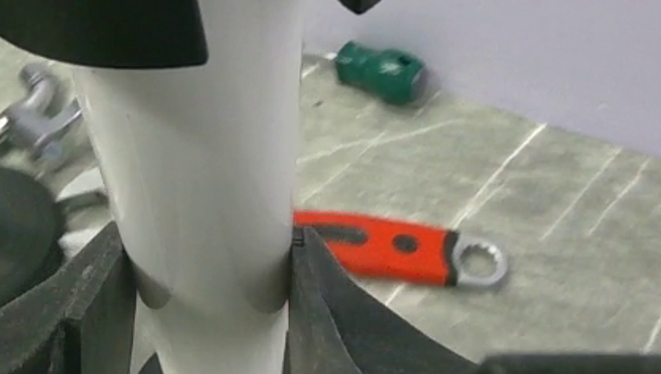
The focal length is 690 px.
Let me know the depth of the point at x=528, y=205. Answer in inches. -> The depth is 16.6 in.
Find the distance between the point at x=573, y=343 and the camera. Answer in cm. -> I'd estimate 37.1 cm.
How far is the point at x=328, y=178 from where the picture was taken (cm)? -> Its depth is about 42.7 cm.
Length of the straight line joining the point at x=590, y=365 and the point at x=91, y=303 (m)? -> That's roughly 0.077 m.
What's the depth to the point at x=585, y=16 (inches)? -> I'd say 15.6 in.
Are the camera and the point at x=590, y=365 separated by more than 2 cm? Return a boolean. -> True
